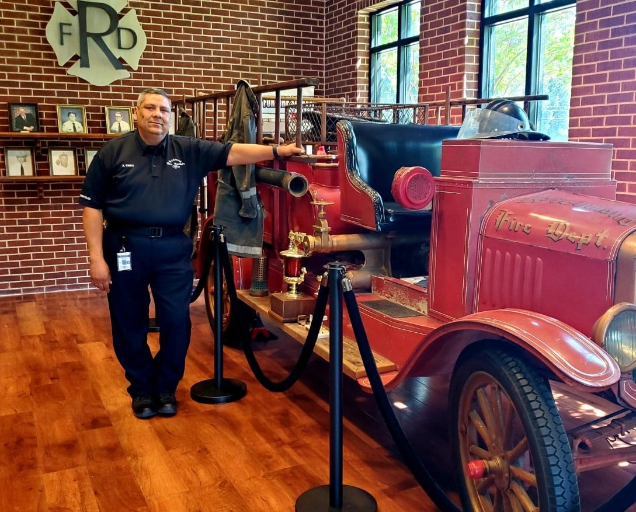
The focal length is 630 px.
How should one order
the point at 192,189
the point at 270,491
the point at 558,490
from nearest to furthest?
the point at 558,490, the point at 270,491, the point at 192,189

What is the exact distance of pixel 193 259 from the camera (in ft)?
16.0

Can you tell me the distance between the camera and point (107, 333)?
15.9 feet

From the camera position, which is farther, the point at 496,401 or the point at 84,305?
the point at 84,305

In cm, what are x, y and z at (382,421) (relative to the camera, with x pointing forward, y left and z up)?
(323, -33, -84)

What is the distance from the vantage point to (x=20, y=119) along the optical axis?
19.9ft

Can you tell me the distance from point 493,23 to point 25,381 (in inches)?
176

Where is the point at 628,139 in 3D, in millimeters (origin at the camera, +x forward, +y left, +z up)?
(3923, -1944, 727)

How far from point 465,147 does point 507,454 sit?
1.16 m

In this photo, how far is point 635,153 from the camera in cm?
389

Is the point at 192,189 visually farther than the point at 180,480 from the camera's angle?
Yes

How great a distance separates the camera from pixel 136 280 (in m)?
3.20

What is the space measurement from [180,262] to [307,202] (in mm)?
800

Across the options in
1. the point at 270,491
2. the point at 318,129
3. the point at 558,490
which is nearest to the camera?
the point at 558,490

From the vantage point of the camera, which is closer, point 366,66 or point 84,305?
point 84,305

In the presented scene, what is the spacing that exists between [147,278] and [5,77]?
12.9 ft

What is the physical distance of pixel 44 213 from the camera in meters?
6.38

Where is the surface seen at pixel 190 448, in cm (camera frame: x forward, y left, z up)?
(294, 59, -89)

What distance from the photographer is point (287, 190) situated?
3402 millimetres

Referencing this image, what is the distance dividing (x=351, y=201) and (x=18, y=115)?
4253 mm

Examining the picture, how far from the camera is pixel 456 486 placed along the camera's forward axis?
2.32m

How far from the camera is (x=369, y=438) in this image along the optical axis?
9.98 feet

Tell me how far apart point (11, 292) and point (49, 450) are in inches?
154
